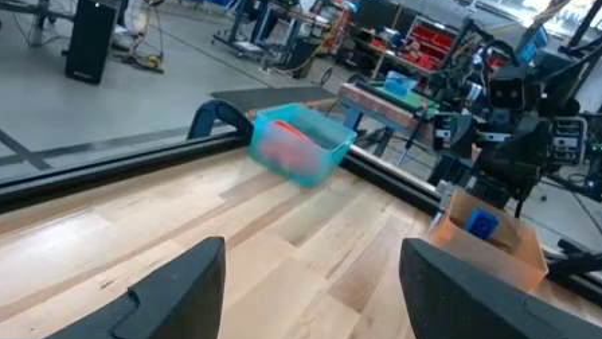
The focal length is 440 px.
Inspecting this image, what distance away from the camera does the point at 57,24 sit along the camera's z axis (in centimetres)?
408.5

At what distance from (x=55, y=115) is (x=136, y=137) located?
0.505 metres

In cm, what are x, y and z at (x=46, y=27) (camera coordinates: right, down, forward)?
(-241.6, -134.4, 403.4)

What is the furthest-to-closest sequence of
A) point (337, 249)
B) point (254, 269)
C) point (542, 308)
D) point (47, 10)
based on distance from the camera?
point (47, 10) > point (337, 249) > point (254, 269) > point (542, 308)

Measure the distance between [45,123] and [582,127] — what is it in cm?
274.8

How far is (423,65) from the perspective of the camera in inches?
175.35

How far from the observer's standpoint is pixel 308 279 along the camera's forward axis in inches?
16.77

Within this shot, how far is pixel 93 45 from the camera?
3368mm

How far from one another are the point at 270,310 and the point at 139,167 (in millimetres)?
225

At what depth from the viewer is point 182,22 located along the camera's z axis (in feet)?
19.647

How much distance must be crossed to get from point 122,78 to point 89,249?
151.01 inches

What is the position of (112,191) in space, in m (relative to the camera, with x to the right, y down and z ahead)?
(-0.188, 0.022, 0.422)

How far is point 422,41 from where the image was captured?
4.490 metres

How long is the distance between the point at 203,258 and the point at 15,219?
31.9 cm

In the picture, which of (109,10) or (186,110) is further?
(186,110)

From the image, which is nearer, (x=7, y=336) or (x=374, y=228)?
(x=7, y=336)

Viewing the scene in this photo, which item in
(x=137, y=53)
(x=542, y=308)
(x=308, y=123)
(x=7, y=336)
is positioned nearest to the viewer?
(x=542, y=308)

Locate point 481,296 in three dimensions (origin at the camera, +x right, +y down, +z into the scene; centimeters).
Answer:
(3.1, 2.2, 7.5)

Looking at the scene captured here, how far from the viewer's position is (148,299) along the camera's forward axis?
7.0 centimetres

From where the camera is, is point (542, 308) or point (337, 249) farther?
point (337, 249)

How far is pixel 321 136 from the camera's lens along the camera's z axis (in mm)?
803

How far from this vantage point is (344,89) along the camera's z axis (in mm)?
1886

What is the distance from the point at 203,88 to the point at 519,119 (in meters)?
4.244
